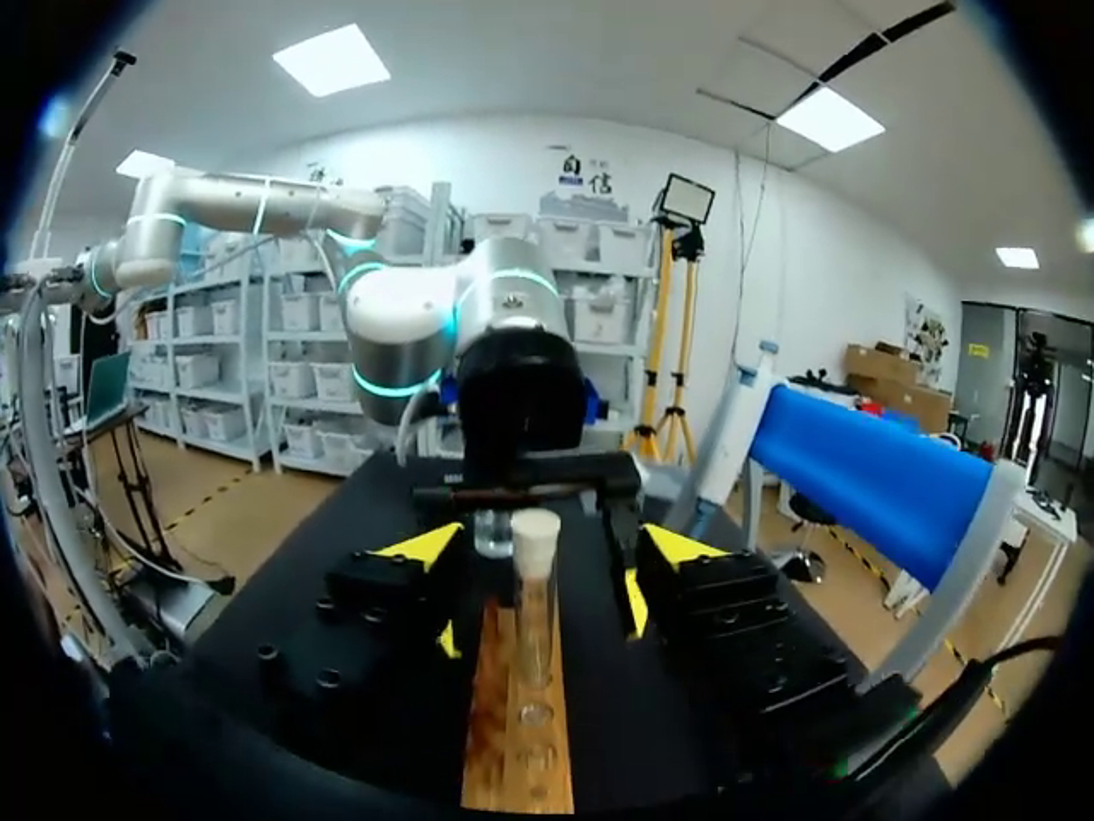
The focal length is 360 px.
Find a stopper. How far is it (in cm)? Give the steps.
Pixel: (535, 534)
Edges: (513, 544), (556, 544)
Size in pixels = 556 − 513 = 43 px
Real size ≈ 1.9 cm
Distance from the camera = focal length × real size ÷ size in pixels = 360 × 1.9 ÷ 43 = 15.9 cm
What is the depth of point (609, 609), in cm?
35.0
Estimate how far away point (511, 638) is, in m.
0.285
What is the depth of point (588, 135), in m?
2.054
